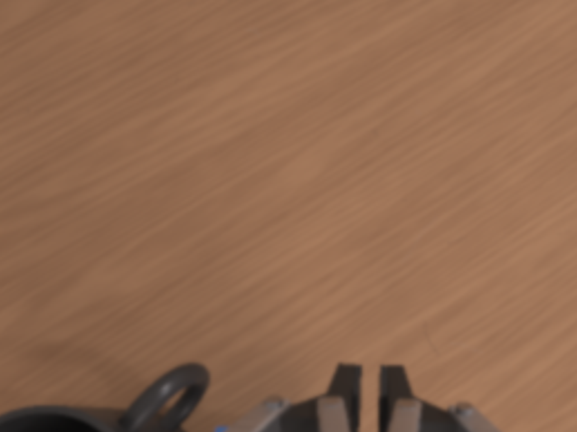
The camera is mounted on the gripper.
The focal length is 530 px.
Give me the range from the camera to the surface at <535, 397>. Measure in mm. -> 267
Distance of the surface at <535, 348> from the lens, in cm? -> 27.8
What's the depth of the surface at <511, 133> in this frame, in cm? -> 32.9
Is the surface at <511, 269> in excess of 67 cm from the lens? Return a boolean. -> False
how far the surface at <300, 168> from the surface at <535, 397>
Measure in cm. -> 19.3
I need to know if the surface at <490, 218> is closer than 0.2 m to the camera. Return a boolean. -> False
